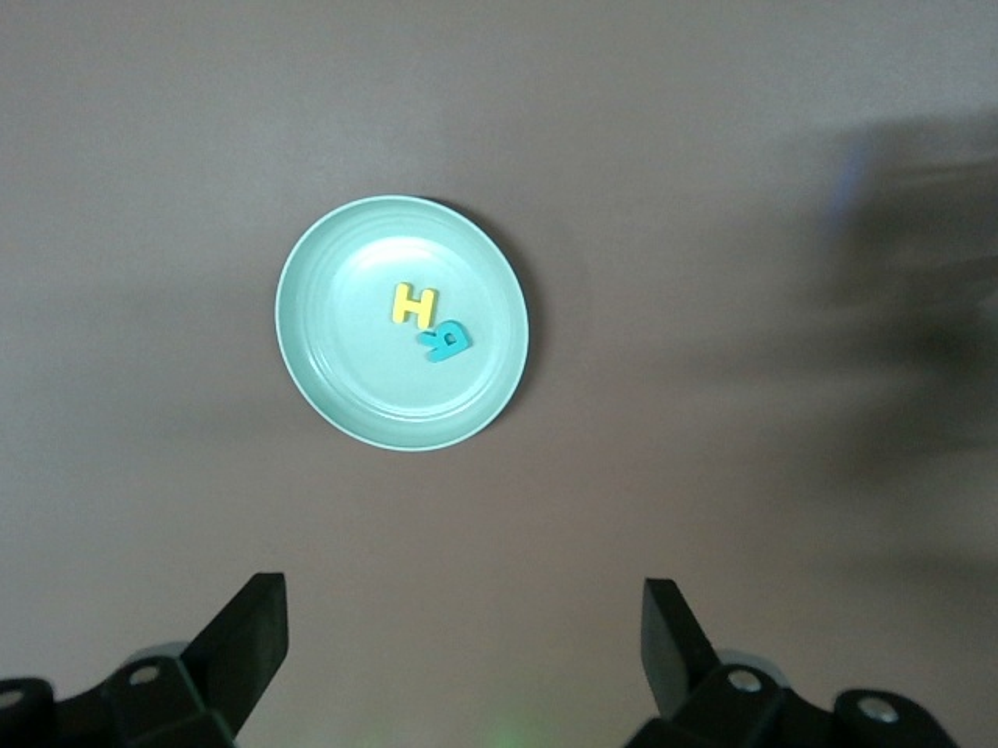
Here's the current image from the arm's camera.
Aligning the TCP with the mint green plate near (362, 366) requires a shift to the left.
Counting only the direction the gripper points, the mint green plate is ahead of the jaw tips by 33.8 centimetres.
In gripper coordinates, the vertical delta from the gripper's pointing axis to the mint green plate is 4.4 centimetres up.
